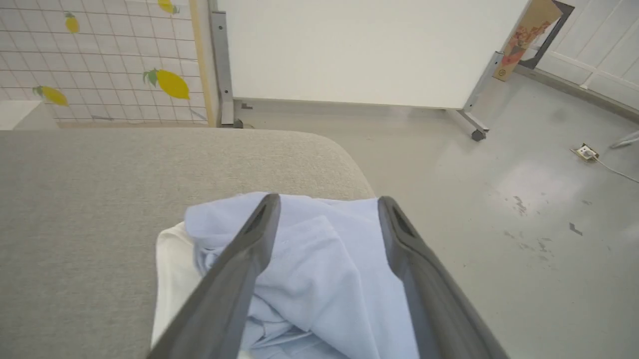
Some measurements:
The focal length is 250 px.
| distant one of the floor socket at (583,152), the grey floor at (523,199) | The floor socket. |
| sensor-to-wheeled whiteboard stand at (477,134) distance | 1.071 metres. |
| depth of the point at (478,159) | 1.004 metres. |
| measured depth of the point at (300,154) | 0.349 metres. |
